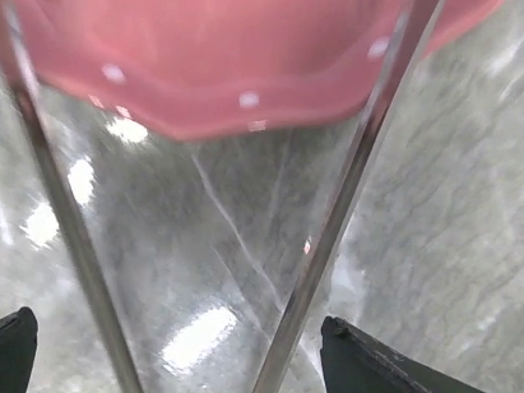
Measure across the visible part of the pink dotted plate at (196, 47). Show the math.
Actual size ≈ 10.9 cm
Edge pixels: (28, 48), (384, 48)
Size in pixels = 384 - 28 = 356 px
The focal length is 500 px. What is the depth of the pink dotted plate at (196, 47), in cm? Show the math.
Depth = focal length · actual size / size in pixels = 500 · 10.9 / 356 = 15.3 cm
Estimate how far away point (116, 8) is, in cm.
15.6
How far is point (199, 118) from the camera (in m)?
0.16
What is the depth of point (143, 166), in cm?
18.2
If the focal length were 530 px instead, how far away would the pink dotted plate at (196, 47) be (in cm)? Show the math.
Depth = focal length · actual size / size in pixels = 530 · 10.9 / 356 = 16.2 cm
